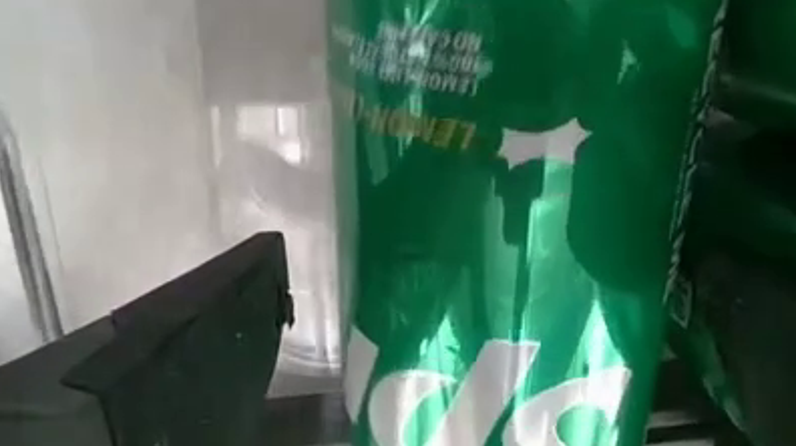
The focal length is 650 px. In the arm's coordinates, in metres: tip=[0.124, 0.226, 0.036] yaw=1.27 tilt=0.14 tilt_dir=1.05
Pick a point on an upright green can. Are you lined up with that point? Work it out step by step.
Upright green can: pixel (519, 187)
Spot straight below the gripper: (503, 257)
Offset right in the image ≈ -0.006 m (as if seen from straight overhead; perspective puts the point's pixel right of the landing spot)
Offset up in the image ≈ 0.026 m
Image right, in the arm's axes = (cos(yaw), sin(yaw)) = (cos(1.27), sin(1.27)) = (0.296, 0.955)
Image up, in the arm's axes = (-sin(yaw), cos(yaw)) = (-0.955, 0.296)
Move = offset right × image right + offset up × image up = -0.006 × (0.296, 0.955) + 0.026 × (-0.955, 0.296) = (-0.027, 0.002) m
Goal = tip + move = (0.124, 0.226) + (-0.027, 0.002) = (0.097, 0.228) m
Length of the move = √((-0.027)² + 0.002²) = 0.027 m
Lined up (within 0.02 m)? 0.027 ≥ 0.02, so no
